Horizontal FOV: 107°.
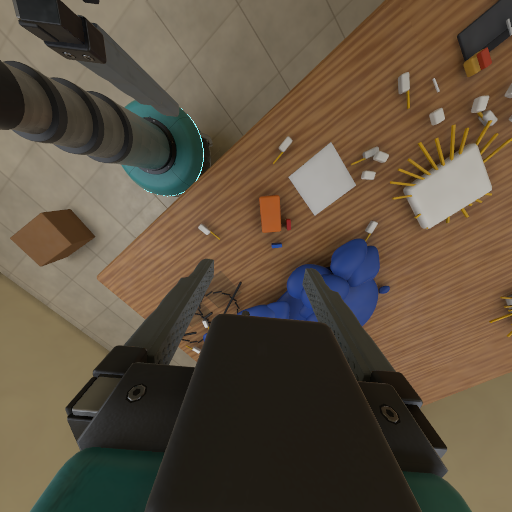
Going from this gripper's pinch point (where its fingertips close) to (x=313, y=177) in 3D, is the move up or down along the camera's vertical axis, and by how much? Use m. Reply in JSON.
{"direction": "up", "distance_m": 0.206}

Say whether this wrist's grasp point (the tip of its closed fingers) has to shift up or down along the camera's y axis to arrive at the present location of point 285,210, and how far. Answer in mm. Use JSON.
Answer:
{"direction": "up", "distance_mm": 134}

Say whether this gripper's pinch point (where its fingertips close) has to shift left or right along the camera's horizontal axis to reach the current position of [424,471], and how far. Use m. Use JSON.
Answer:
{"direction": "right", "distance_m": 0.034}

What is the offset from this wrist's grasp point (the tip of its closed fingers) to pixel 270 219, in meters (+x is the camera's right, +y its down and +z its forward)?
(0.034, -0.106, 0.301)

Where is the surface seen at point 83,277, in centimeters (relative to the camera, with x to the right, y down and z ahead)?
(-129.0, 16.1, 139.9)

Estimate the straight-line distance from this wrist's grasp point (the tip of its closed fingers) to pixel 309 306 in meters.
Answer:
0.369

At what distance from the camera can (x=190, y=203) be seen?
489 millimetres

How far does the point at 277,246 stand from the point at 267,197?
12.9cm

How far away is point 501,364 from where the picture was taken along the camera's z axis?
0.661 metres

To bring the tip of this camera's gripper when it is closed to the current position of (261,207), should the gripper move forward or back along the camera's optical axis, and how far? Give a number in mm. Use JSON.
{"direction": "forward", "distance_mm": 291}

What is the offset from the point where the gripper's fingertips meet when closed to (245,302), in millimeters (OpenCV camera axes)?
(-36, 133, 425)

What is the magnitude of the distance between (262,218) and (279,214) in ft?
0.142

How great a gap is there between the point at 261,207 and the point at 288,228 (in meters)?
0.088

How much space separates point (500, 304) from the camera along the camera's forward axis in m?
0.575

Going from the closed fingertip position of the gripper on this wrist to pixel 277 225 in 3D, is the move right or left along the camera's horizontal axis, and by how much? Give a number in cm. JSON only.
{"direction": "right", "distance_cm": 5.2}

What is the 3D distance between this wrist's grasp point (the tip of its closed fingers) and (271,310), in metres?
0.367

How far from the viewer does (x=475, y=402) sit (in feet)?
4.544

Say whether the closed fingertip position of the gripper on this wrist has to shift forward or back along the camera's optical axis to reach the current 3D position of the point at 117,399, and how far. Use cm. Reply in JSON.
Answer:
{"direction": "back", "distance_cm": 12.1}

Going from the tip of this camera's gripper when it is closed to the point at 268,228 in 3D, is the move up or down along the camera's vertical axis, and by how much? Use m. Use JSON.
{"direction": "up", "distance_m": 0.085}

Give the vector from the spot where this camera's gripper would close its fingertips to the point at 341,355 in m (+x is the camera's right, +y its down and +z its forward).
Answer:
(0.015, 0.007, -0.128)
